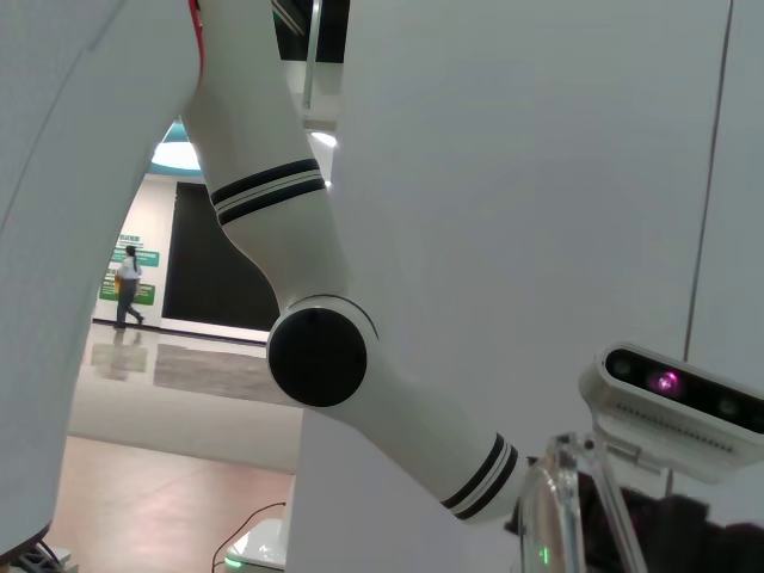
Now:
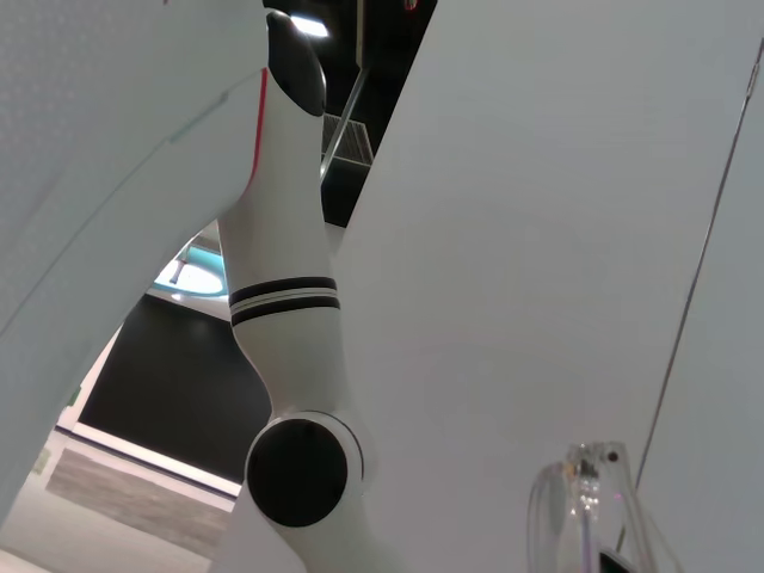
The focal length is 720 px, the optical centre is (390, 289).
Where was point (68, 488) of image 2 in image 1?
[172, 379]
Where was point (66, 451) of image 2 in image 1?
[160, 347]
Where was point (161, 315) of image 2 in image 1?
[206, 201]
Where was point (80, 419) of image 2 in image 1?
[164, 315]
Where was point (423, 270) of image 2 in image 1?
[432, 101]
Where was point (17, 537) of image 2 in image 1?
[140, 431]
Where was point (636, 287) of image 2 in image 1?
[665, 59]
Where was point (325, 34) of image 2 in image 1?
out of view
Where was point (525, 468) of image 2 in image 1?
[579, 278]
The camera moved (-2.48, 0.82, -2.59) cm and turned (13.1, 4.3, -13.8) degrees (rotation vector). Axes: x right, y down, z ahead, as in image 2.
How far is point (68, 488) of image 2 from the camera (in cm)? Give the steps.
Match in image 1: (172, 379)
Lens distortion: small
With the camera's turn undone = (172, 379) rotated by (-13.1, -4.3, 13.8) degrees = (62, 490)
Disparity in x = 62 − 68 = -6 px, too small to triangulate
Depth ≈ 374.1 cm
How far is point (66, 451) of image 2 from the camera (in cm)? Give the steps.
Match in image 1: (160, 347)
Lens distortion: small
With the camera's turn undone = (160, 347) rotated by (-13.1, -4.3, 13.8) degrees = (61, 453)
Disparity in x = 61 − 66 = -5 px, too small to triangulate
Depth ≈ 429.7 cm
